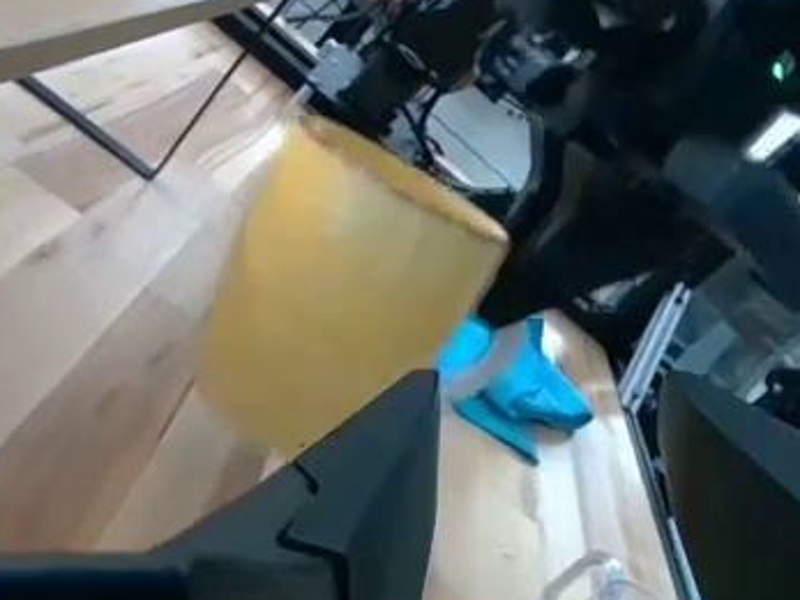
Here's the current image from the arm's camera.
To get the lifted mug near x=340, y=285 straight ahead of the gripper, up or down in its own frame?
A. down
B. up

A

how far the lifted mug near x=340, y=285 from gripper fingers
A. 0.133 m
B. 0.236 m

A

